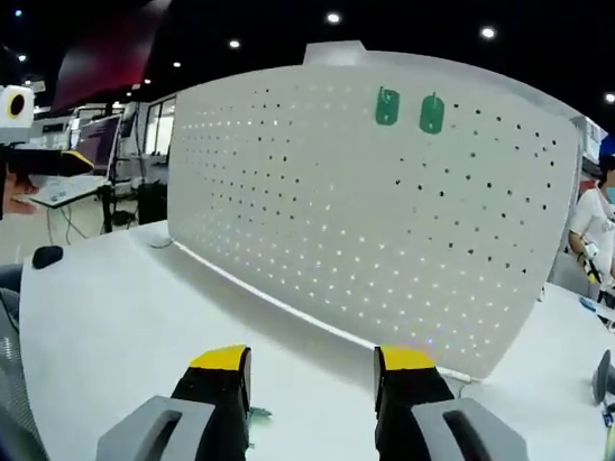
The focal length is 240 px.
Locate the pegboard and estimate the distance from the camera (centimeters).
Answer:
(376,230), 27.1 centimeters

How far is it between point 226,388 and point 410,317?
0.862 ft

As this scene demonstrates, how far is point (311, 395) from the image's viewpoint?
21.7 cm

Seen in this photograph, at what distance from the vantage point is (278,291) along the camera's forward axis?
368 millimetres

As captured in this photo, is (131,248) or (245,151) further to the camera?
(131,248)

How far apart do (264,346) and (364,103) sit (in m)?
0.329

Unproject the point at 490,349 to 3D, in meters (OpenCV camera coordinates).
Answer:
(0.240, 0.154, 0.212)

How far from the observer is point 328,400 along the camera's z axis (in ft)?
0.694

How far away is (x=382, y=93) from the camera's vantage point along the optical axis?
0.232m

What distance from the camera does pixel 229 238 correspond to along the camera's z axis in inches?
15.92

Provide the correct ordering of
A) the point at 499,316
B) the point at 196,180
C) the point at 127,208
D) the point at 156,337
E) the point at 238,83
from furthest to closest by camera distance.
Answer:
1. the point at 127,208
2. the point at 196,180
3. the point at 238,83
4. the point at 156,337
5. the point at 499,316

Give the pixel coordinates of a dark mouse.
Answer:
[47, 256]

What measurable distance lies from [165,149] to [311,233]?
19.822 ft

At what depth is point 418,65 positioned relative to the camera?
2.058 metres

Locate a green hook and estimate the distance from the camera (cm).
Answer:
[257, 412], 17.8 cm

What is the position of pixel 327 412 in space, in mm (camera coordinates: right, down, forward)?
(20, 192, 197)

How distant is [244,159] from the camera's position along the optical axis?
35.3 centimetres

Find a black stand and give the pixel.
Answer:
(604, 376)

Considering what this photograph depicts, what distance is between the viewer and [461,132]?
19.8 centimetres

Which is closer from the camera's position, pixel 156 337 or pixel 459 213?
pixel 459 213
